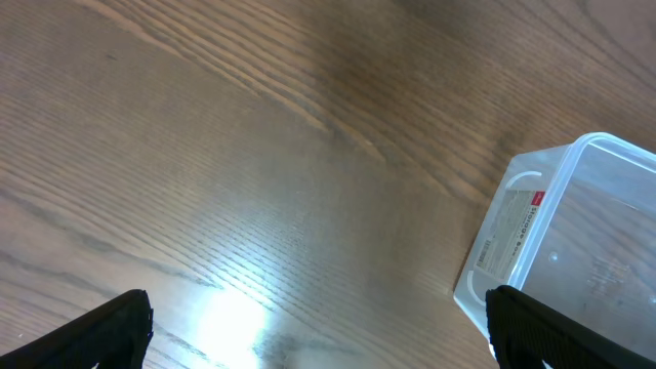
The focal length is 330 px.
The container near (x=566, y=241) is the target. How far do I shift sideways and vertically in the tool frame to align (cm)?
Right: 24.6 centimetres / down: 13.2 centimetres
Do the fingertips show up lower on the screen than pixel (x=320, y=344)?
No
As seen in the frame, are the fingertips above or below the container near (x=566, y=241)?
Below
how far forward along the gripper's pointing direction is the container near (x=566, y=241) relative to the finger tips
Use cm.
Approximately 21.2 centimetres
